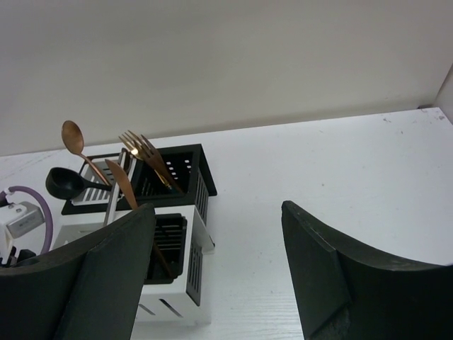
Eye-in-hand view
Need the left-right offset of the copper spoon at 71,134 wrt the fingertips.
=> 0.229 m left
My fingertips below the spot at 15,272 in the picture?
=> no
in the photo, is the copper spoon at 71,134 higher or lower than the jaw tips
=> higher
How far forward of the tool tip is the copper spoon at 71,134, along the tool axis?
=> about 0.232 m
